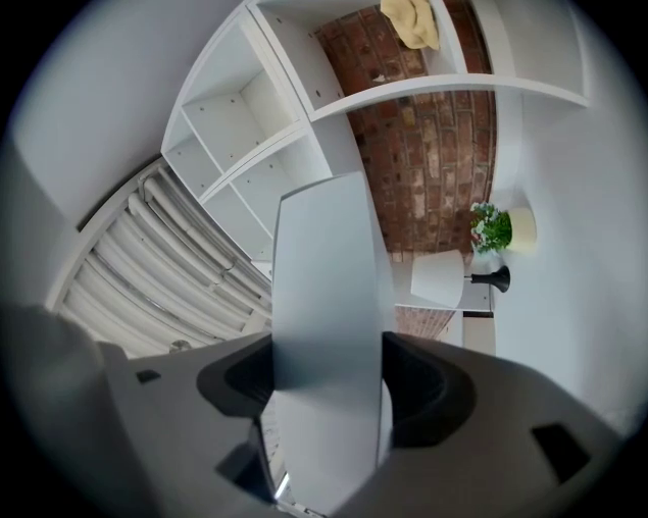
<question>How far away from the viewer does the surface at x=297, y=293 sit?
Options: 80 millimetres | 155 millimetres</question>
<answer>80 millimetres</answer>
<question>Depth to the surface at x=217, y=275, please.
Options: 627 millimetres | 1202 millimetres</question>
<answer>1202 millimetres</answer>
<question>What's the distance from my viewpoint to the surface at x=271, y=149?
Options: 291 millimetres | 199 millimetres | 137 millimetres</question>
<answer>291 millimetres</answer>
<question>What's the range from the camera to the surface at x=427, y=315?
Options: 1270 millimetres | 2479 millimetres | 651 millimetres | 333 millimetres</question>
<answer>1270 millimetres</answer>
